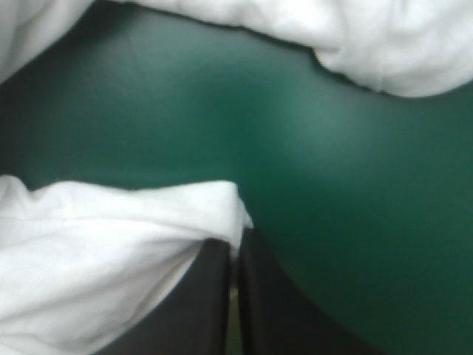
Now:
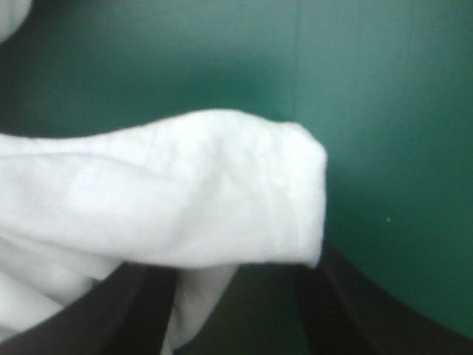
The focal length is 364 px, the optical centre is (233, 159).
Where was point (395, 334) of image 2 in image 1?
on the gripper
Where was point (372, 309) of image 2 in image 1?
on the gripper
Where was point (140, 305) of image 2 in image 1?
on the gripper
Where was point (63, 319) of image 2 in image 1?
on the gripper
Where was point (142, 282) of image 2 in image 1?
on the gripper
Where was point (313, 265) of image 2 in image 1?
on the gripper
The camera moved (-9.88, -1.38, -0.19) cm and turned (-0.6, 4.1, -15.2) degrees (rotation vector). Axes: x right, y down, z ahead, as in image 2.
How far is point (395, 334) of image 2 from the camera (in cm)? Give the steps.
Match in image 1: it moves with the camera, so can't triangulate
Depth by eye ≈ 6.4 cm
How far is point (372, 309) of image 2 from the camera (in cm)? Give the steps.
Match in image 1: it moves with the camera, so can't triangulate
Depth by eye ≈ 7.3 cm
